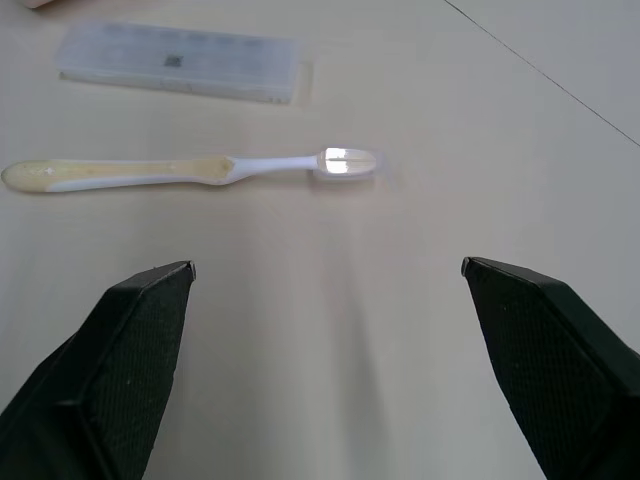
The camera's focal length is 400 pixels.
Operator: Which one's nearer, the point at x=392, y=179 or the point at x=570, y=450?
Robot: Comparing how far the point at x=392, y=179 and the point at x=570, y=450 are from the camera, the nearer is the point at x=570, y=450.
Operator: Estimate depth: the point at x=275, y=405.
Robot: In camera coordinates, the point at x=275, y=405 has a depth of 6.4 in.
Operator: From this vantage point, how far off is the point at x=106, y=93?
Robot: Along the camera's viewing axis, the point at x=106, y=93 is 8.9 in out.
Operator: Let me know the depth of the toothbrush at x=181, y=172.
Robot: The scene depth at the toothbrush at x=181, y=172 is 7.8 in.
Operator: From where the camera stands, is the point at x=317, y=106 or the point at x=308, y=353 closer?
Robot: Between the point at x=308, y=353 and the point at x=317, y=106, the nearer to the camera turns out to be the point at x=308, y=353.
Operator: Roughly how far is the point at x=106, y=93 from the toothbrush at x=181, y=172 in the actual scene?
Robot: Between the point at x=106, y=93 and the toothbrush at x=181, y=172, the distance is 3.2 in.
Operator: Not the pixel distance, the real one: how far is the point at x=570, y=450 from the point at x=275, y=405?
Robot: Taking depth into account, the point at x=570, y=450 and the point at x=275, y=405 are 4.7 in apart.
